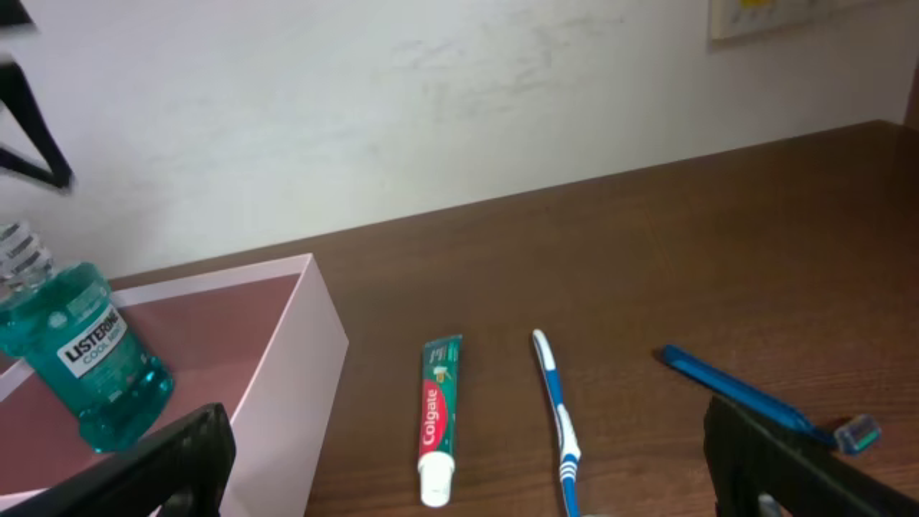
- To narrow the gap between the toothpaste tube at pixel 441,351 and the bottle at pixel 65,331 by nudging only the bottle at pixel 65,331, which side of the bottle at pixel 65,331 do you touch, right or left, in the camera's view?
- left
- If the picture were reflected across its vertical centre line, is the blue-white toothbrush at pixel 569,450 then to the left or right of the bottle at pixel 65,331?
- left
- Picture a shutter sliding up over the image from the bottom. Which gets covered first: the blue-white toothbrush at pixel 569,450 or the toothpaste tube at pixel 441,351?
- the blue-white toothbrush
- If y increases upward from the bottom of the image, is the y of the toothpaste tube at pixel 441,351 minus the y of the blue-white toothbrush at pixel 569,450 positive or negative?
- positive
